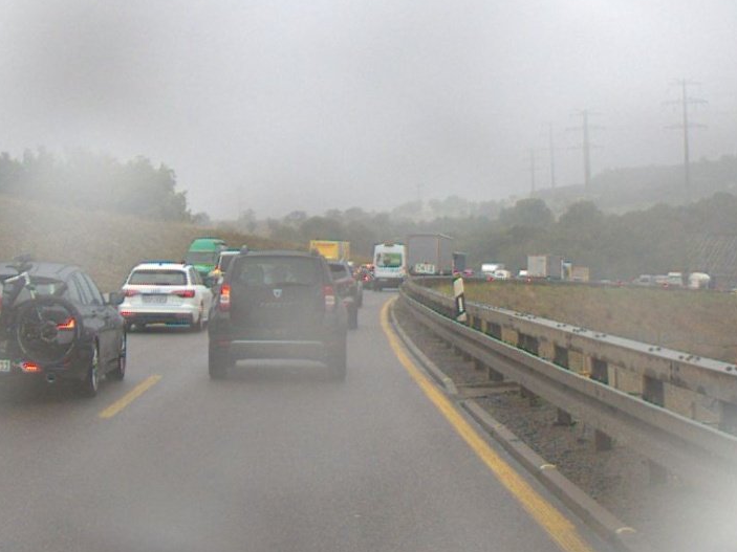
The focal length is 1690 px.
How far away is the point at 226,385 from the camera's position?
822 inches

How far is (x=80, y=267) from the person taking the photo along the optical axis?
55.7 ft

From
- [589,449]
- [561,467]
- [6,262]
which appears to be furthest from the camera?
[6,262]

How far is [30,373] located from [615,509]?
317 inches

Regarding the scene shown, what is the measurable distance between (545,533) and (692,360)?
1291mm

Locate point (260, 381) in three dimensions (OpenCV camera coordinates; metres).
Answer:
(-1.36, 1.27, 21.30)

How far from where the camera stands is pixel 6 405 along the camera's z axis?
1695cm

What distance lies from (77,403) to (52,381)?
1.52 ft

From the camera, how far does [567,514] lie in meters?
10.4

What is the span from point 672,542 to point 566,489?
2146 millimetres

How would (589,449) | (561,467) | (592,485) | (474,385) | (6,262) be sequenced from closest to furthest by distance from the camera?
(592,485) < (561,467) < (589,449) < (6,262) < (474,385)

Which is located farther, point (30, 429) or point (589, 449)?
point (30, 429)

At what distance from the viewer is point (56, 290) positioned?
16.9m

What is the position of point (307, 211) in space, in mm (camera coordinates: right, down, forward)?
(-765, -780, 21213)

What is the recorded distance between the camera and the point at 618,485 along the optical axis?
1119 cm

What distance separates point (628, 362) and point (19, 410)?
7.49 metres

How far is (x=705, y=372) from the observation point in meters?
9.52

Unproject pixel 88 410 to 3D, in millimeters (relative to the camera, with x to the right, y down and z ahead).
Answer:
(-2803, 1279, 16911)

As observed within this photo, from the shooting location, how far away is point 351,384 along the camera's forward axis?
69.4 feet

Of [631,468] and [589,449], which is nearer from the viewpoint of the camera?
[631,468]

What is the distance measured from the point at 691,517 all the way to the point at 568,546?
2.71ft

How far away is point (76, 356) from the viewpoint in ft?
56.9

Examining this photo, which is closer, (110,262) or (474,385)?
(110,262)
